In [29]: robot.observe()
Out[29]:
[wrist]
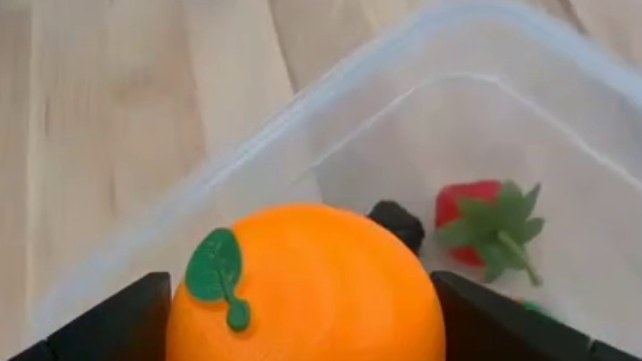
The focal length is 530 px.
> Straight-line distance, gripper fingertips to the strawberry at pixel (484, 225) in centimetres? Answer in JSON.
{"answer_cm": 10.3}
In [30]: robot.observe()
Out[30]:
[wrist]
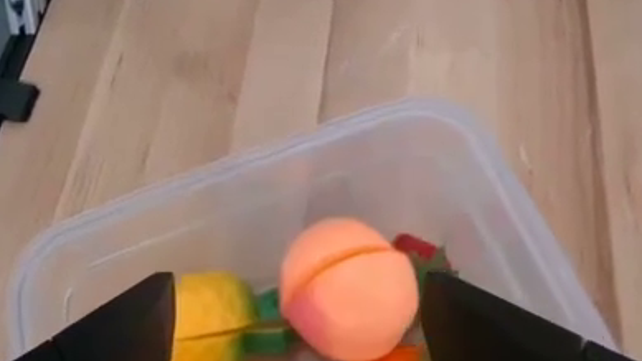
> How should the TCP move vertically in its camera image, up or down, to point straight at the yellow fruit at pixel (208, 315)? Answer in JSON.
{"answer": "down"}
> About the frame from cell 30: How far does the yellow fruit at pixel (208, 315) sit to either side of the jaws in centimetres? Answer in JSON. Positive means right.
{"right_cm": -2.9}
